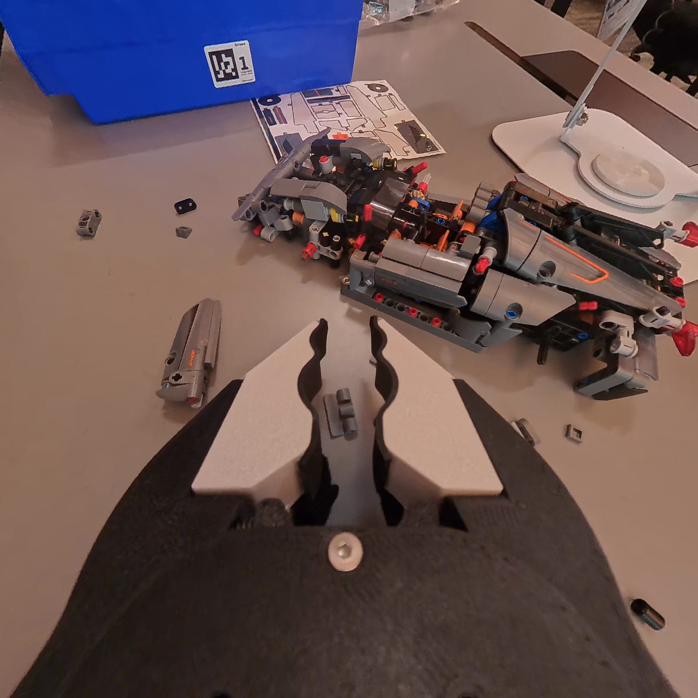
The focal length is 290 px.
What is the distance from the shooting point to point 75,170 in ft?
0.800

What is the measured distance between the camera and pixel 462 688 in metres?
0.037

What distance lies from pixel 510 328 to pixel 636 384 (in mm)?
70

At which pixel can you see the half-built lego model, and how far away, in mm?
(472, 249), 158 mm

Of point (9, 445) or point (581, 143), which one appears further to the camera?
point (581, 143)

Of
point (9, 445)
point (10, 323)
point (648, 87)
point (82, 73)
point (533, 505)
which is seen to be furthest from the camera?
point (648, 87)

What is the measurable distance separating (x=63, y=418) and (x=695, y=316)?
1.359 ft

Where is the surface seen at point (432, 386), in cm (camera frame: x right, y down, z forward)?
(2.6, 1.2, 9.1)

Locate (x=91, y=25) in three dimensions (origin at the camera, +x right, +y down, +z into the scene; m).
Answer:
(-0.191, -0.240, 0.217)

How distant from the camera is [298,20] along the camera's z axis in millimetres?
266

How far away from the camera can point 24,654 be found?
11.6 centimetres

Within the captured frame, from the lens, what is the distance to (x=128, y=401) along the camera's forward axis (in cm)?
16.3

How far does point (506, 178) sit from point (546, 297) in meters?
0.184

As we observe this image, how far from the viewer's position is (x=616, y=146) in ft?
0.976

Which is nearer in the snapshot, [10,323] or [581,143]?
[10,323]

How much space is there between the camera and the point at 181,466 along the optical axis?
0.067 metres

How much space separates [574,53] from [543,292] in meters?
0.509

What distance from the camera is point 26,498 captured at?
5.49 inches
